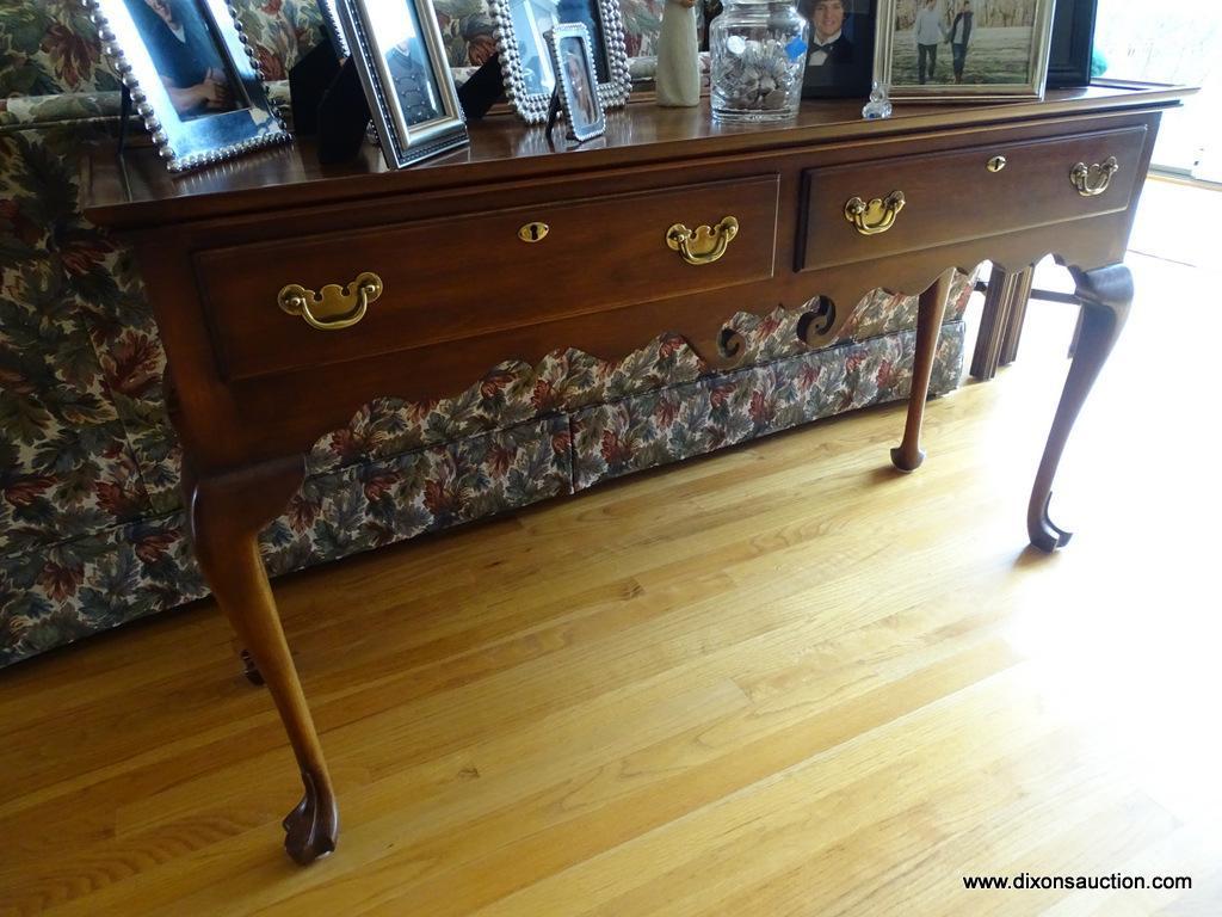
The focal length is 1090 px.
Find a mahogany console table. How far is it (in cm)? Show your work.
Location: (581, 277)
Opposite edges: (171, 373), (1147, 153)
Size in the image = sqrt((1147 - 171)^2 + (373 - 153)^2) = 1000 px
Physical size: about 113.4 cm
Depth = focal length * physical size / size in the image = 1090 * 113.4 / 1000 = 123.6 cm
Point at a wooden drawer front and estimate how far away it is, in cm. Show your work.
Location: (479, 272)
Opposite edges: (210, 317), (772, 223)
Size in the image = sqrt((772 - 210)^2 + (317 - 223)^2) = 570 px
Physical size: about 62.0 cm
Depth = focal length * physical size / size in the image = 1090 * 62.0 / 570 = 118.6 cm
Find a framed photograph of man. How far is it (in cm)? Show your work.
Location: (575, 81)
Opposite edges: (566, 22), (587, 140)
Size in the image = sqrt((587 - 566)^2 + (140 - 22)^2) = 120 px
Physical size: about 14.0 cm
Depth = focal length * physical size / size in the image = 1090 * 14.0 / 120 = 127.2 cm
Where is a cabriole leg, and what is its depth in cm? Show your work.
Location: (260, 623)
Opposite edges: (227, 473), (319, 855)
Size in the image = sqrt((319 - 227)^2 + (855 - 473)^2) = 393 px
Physical size: about 44.1 cm
Depth = focal length * physical size / size in the image = 1090 * 44.1 / 393 = 122.3 cm
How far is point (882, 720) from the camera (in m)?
1.579
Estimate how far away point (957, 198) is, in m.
1.473
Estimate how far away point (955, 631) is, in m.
1.746
